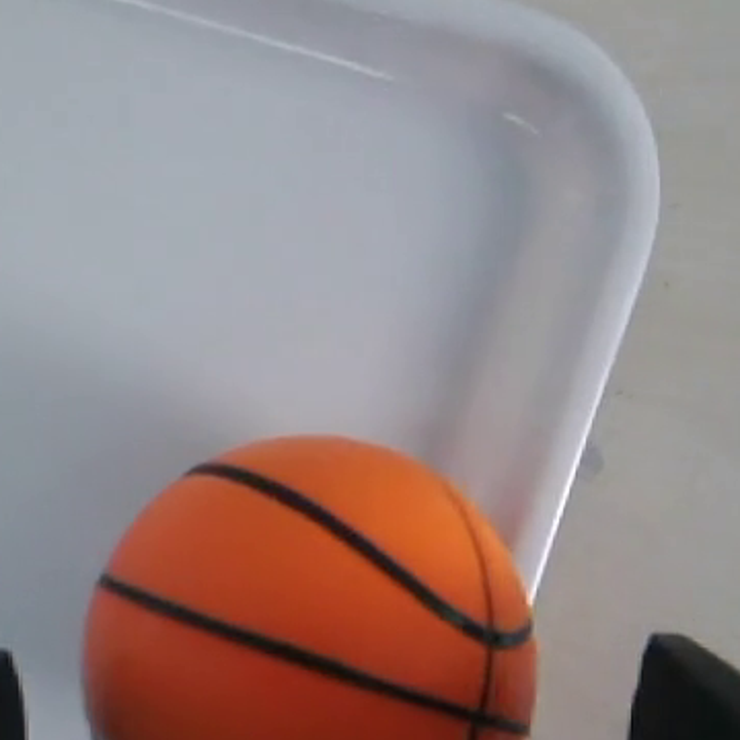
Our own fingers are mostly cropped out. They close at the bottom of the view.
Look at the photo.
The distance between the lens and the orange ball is 4.3 in.
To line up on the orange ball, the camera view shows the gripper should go up.
